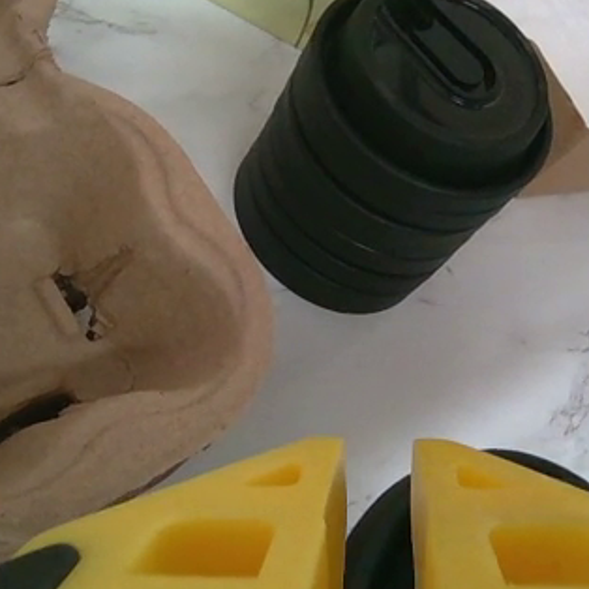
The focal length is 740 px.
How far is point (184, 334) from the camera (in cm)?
18.9
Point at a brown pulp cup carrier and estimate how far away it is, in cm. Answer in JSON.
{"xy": [25, 316], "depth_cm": 19.1}
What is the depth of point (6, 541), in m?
0.131
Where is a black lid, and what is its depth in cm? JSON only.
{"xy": [434, 75], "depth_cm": 22.8}
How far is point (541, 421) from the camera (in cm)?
31.1
